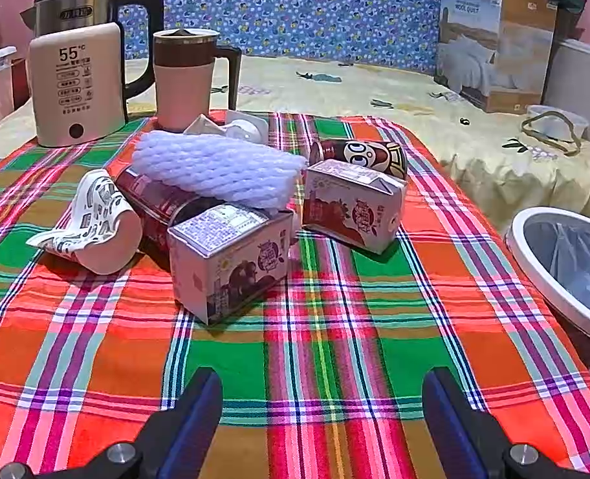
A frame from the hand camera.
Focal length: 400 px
How far from the camera would you say the surface at (497, 153) is?
[a] 79.9 cm [b] 113.5 cm
a
Identify whichever of the surface at (343, 313) and the surface at (238, 41) lies farther from the camera.
[a] the surface at (238, 41) [b] the surface at (343, 313)
a
depth check: the surface at (532, 112) vs the surface at (299, 380), which is farther
[a] the surface at (532, 112) [b] the surface at (299, 380)
a
At what distance from the camera does the surface at (471, 110) appear?
[a] 63.1 cm [b] 232.1 cm [c] 121.0 cm
c
Could you estimate how far the surface at (7, 113) is from the camera?
[a] 103.4 cm [b] 175.0 cm
a
How long would a straight line from the surface at (497, 153) to the surface at (343, 313) be?
[a] 36.3 cm [b] 17.8 cm [c] 8.8 cm [d] 73.7 cm
d
